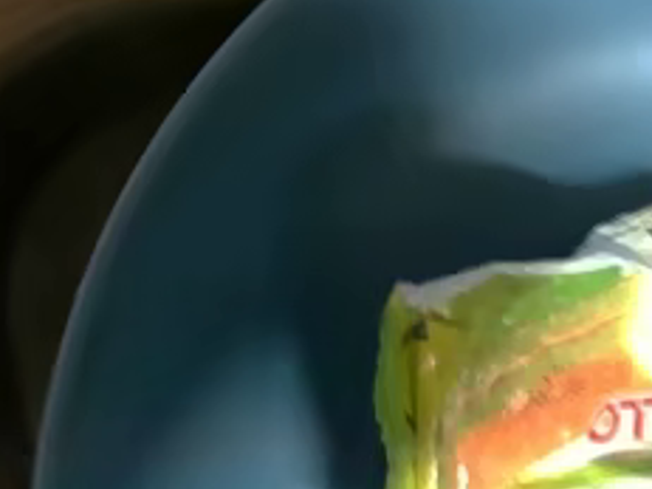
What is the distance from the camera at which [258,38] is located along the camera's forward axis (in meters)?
0.122

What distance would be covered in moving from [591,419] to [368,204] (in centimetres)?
5.3

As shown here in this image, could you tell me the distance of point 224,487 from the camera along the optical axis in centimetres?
15.8

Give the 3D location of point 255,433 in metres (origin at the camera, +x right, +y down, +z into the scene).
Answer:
(-0.011, 0.033, 0.161)

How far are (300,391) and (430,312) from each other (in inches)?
1.34

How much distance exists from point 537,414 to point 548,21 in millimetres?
66

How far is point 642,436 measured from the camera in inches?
5.95

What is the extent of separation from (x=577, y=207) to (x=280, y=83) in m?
0.067

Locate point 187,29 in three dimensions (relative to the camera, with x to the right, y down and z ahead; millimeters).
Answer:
(-24, -39, 173)

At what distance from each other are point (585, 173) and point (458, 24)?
42mm

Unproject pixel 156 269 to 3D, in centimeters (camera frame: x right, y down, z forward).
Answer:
(-2.2, 0.3, 12.5)

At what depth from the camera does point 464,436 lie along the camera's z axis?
0.465 ft

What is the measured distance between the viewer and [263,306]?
15.4 cm

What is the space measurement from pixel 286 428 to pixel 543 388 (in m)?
0.046

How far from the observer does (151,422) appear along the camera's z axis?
13.4cm

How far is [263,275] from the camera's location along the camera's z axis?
150 mm

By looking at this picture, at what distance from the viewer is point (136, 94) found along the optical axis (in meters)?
0.172

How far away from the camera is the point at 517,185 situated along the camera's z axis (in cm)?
16.8
